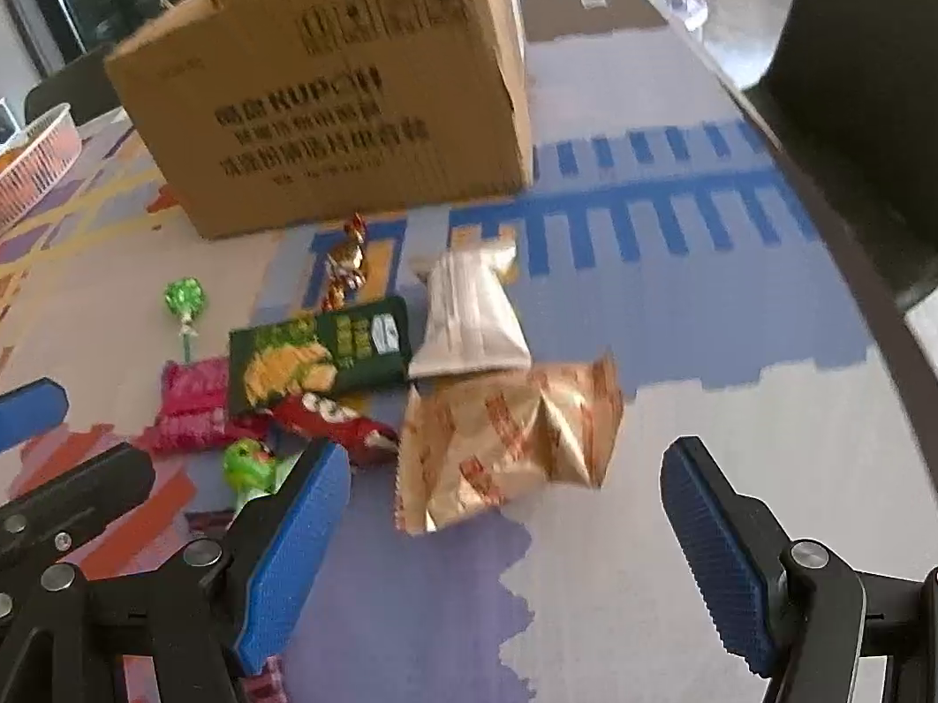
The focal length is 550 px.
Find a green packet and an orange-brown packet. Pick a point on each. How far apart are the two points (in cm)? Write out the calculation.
Green packet: at (357, 347), depth ≈ 23.1 cm
Orange-brown packet: at (489, 438), depth ≈ 16.6 cm
Gap in the image plane ≈ 6.4 cm
Depth gap = 23.1 - 16.6 = 6.5 cm
Distance = sqrt(gap in the image plane^2 + depth gap^2) = sqrt(6.4^2 + 6.5^2) = 9.1 cm
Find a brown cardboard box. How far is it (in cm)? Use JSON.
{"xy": [352, 71], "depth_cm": 24.7}
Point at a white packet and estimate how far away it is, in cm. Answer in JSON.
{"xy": [475, 330], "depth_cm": 22.3}
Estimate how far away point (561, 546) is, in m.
0.174
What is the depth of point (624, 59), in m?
0.411
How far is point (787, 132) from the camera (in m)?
0.687
